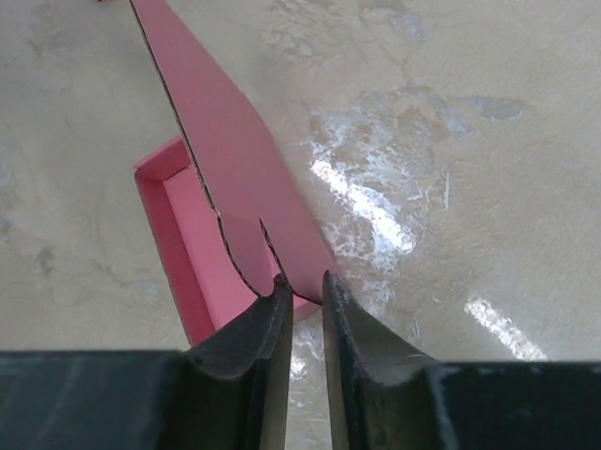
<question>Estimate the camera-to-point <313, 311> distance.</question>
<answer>218 millimetres</answer>
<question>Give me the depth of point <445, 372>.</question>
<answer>39 millimetres</answer>
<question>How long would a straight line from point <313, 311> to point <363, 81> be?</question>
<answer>138 millimetres</answer>
